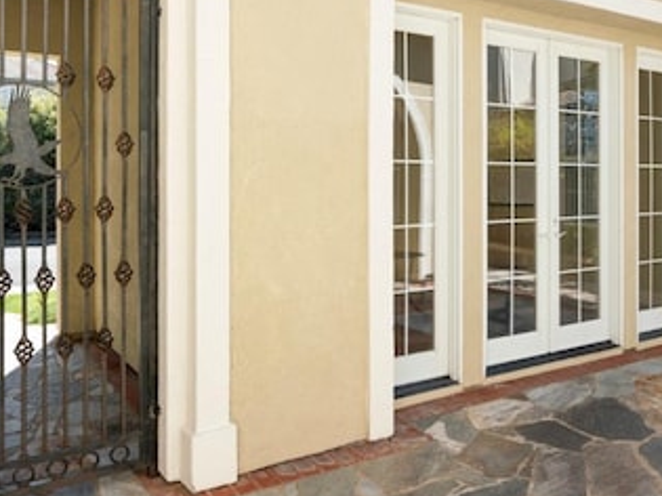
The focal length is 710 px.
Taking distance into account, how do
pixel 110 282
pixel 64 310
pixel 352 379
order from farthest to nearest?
pixel 110 282 → pixel 64 310 → pixel 352 379

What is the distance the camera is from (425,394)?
228 inches

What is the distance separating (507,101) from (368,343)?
2611 mm

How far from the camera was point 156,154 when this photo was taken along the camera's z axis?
4.39 metres

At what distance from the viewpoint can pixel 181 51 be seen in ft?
13.9

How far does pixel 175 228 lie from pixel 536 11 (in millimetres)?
3774

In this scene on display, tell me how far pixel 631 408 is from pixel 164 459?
3.46 metres

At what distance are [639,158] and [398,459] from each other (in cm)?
429

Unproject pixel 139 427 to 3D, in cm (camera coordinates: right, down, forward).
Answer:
(-114, 108, 458)

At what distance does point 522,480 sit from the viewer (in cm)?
433

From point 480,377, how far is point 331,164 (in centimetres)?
252

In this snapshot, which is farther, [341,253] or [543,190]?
[543,190]

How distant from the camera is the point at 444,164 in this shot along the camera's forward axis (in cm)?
581

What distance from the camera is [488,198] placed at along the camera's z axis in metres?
6.08

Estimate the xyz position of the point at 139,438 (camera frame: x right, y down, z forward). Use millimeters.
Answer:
(-1136, 1136, 4557)

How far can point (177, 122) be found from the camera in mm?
4260

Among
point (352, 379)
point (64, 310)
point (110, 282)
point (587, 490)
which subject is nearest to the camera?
point (587, 490)

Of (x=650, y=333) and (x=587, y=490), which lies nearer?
(x=587, y=490)

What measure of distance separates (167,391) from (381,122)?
2.18 meters

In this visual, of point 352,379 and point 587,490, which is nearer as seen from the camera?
point 587,490

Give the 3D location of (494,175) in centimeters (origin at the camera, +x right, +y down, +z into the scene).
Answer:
(144, -64, 611)

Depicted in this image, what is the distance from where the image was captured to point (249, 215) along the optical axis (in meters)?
4.39

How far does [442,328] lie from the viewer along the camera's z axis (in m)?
5.99
